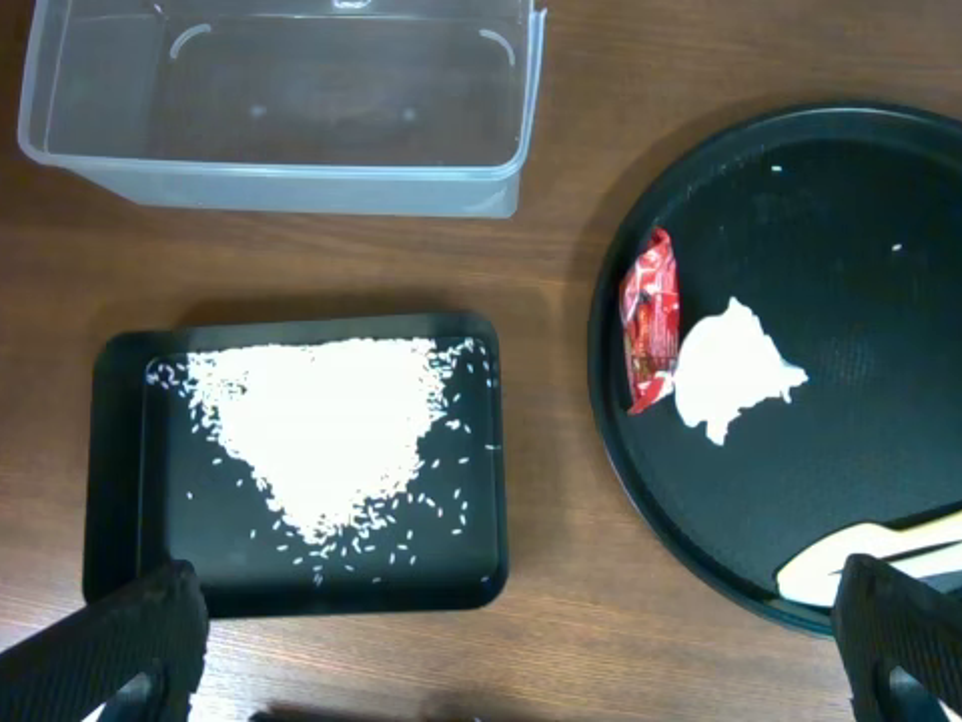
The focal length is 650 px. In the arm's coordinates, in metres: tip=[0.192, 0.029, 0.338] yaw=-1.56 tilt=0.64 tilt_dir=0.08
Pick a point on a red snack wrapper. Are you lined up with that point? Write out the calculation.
Red snack wrapper: at (650, 287)
Spot straight below the gripper: (547, 508)
Error right in the image ≈ 0.067 m
Error up in the image ≈ 0.141 m
Image right, in the arm's axes = (cos(yaw), sin(yaw)) = (cos(-1.56), sin(-1.56)) = (0.011, -1.000)
Image up, in the arm's axes = (-sin(yaw), cos(yaw)) = (1.000, 0.011)
Move = error right × image right + error up × image up = 0.067 × (0.011, -1.000) + 0.141 × (1.000, 0.011) = (0.142, -0.065) m
New position = tip + move = (0.192, 0.029) + (0.142, -0.065) = (0.334, -0.036) m
Length of the move = √(0.142² + (-0.065)²) = 0.156 m
Lined up (within 0.02 m)? 0.156 ≥ 0.02, so no
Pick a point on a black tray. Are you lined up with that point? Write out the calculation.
Black tray: at (169, 508)
Spot straight below the gripper: (547, 508)
Error right in the image ≈ -0.259 m
Error up in the image ≈ -0.004 m
Image right, in the arm's axes = (cos(yaw), sin(yaw)) = (cos(-1.56), sin(-1.56)) = (0.011, -1.000)
Image up, in the arm's axes = (-sin(yaw), cos(yaw)) = (1.000, 0.011)
Move = error right × image right + error up × image up = -0.259 × (0.011, -1.000) + (-0.004) × (1.000, 0.011) = (-0.007, 0.259) m
New position = tip + move = (0.192, 0.029) + (-0.007, 0.259) = (0.185, 0.288) m
Length of the move = √((-0.007)² + 0.259²) = 0.259 m
Lined up (within 0.02 m)? 0.259 ≥ 0.02, so no
